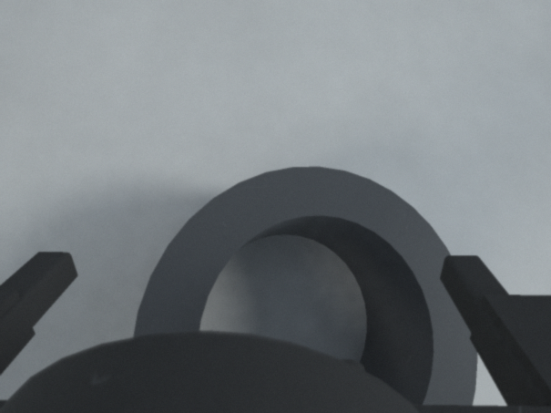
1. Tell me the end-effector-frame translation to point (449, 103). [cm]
10.3 cm to the right, 2.0 cm up, 13.0 cm forward
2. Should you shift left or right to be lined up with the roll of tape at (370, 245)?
right
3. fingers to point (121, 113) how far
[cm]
10.3 cm
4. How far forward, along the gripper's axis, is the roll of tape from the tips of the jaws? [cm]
3.0 cm
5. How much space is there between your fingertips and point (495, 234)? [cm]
15.4 cm
